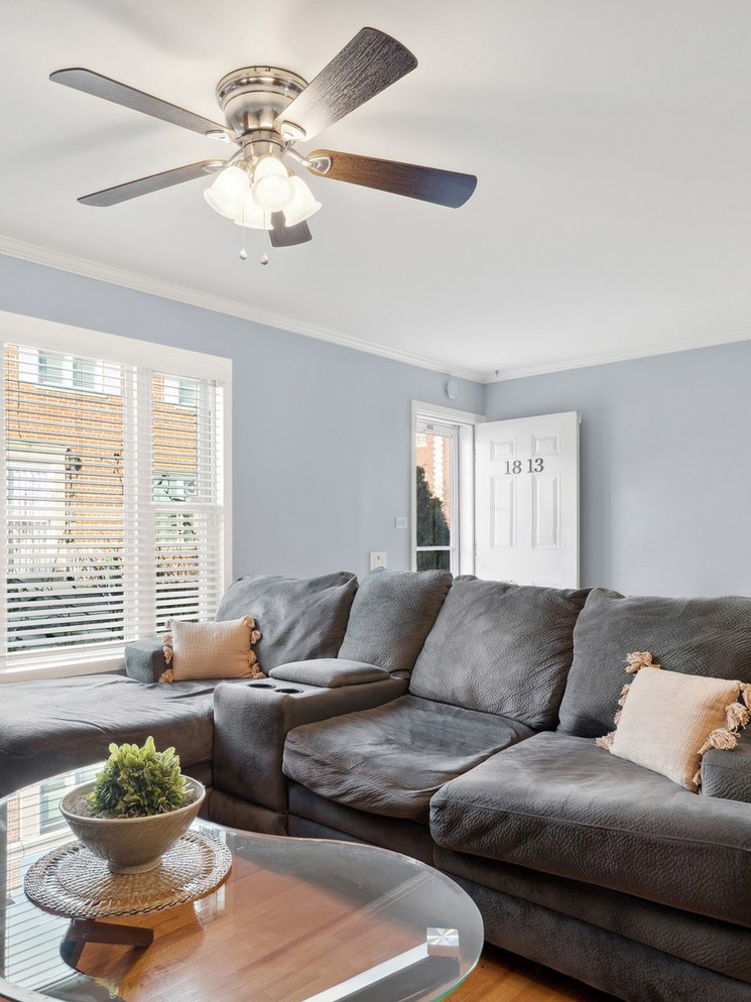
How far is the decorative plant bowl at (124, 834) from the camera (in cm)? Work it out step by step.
Edges: (59, 805), (206, 794)
Real size: about 27.6 cm
Size in pixels = sqrt((206 - 59)^2 + (805 - 794)^2) = 147 px
Focal length: about 730 px
Depth = focal length * real size / size in pixels = 730 * 27.6 / 147 = 137.1 cm
